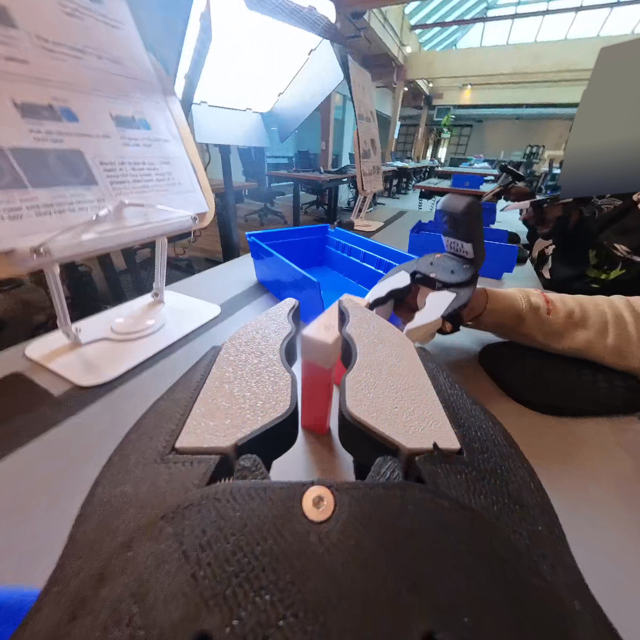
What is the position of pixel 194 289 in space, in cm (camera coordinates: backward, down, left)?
(-55.4, -6.2, 25.9)

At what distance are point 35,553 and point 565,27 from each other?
8598mm

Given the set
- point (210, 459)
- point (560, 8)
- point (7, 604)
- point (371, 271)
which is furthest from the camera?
point (560, 8)

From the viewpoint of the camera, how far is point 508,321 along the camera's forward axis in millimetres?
373

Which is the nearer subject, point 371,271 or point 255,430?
point 255,430

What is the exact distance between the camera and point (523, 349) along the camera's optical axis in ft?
1.280

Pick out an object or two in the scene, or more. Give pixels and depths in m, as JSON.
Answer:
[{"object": "document holder", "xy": [121, 329], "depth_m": 0.401}, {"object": "pillar", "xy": [317, 394], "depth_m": 0.255}]

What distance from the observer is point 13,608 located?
10.2 centimetres

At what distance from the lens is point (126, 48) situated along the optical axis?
0.338m

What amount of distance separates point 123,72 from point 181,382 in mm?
462

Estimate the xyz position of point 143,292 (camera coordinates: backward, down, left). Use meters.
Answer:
(-1.529, -0.157, 1.003)

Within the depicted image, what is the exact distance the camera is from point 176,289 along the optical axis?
0.550 meters

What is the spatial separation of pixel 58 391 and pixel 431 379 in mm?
416

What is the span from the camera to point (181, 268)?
2.320m

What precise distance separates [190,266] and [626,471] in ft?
8.812

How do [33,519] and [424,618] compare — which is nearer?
[424,618]

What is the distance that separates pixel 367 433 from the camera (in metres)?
0.068

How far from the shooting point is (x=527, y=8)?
191.70 inches
